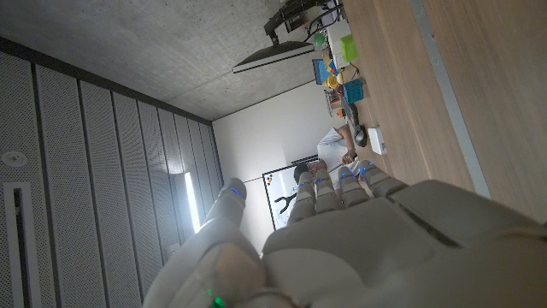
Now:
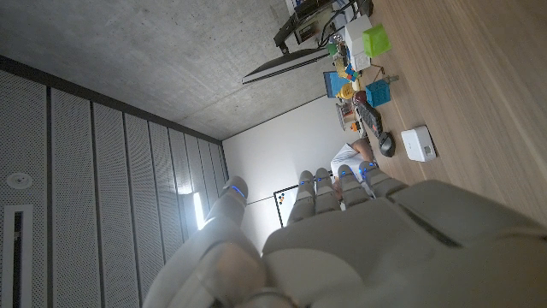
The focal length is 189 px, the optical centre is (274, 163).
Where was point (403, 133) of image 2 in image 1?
[369, 130]
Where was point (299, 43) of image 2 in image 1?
[289, 31]
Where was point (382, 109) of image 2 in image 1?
[358, 104]
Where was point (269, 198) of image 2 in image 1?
[258, 179]
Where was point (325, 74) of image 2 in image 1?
[313, 61]
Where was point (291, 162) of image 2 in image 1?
[279, 144]
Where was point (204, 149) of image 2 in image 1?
[194, 130]
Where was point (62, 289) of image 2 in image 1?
[65, 259]
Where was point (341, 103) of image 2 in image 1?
[329, 89]
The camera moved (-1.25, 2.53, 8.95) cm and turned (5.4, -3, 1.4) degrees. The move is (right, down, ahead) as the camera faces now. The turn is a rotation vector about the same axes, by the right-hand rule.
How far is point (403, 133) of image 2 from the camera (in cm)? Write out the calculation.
Same point in image 1: (369, 130)
Lens distortion: small
Corrected for the turn = (369, 130) rotated by (-5.4, 3, -1.4) degrees = (380, 145)
Parallax in x = 380 - 403 = -23 px
Pixels from centre = 380 - 274 = 106 px
Depth = (focal length * move right - pixels from centre * move ahead) / parallax = (189 * (-1.25) - 106 * 8.95) / (-23) = (-236.25 - 948.7) / (-23) = -1184.95 / (-23) = 51.5 cm
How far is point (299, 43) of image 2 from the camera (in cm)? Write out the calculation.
Same point in image 1: (289, 31)
Lens distortion: small, but non-square pixels can throw off triangulation
Depth: about 108.1 cm
